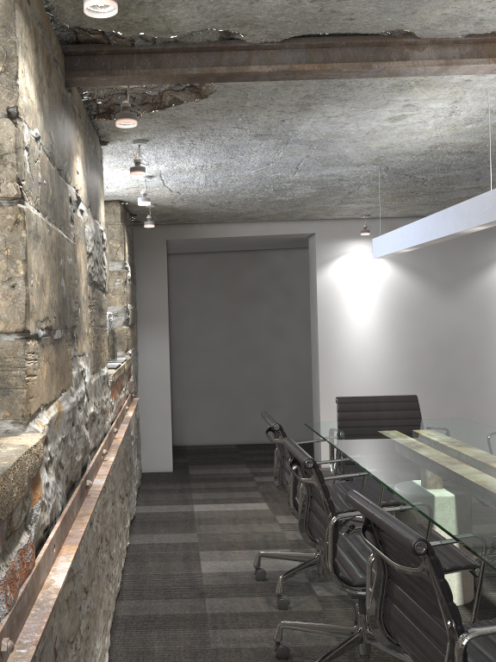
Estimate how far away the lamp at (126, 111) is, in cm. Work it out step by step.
Opposite edges: (128, 85), (131, 128)
Physical size ≈ 14.9 cm
Size in pixels = sqrt((131 - 128)^2 + (128 - 85)^2) = 43 px
Focal length ≈ 760 px
Distance = focal length * physical size / size in pixels = 760 * 14.9 / 43 = 263.3 cm
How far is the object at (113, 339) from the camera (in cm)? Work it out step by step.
Opposite edges: (109, 312), (113, 359)
Physical size ≈ 29.4 cm
Size in pixels = sqrt((113 - 109)^2 + (359 - 312)^2) = 47 px
Distance = focal length * physical size / size in pixels = 760 * 29.4 / 47 = 475.4 cm
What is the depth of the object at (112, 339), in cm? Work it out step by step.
Opposite edges: (111, 312), (112, 360)
Physical size ≈ 29.4 cm
Size in pixels = sqrt((112 - 111)^2 + (360 - 312)^2) = 48 px
Distance = focal length * physical size / size in pixels = 760 * 29.4 / 48 = 465.5 cm
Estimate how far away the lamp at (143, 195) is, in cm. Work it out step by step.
Opposite edges: (145, 175), (144, 206)
Physical size ≈ 17.9 cm
Size in pixels = sqrt((145 - 144)^2 + (206 - 175)^2) = 31 px
Distance = focal length * physical size / size in pixels = 760 * 17.9 / 31 = 438.8 cm
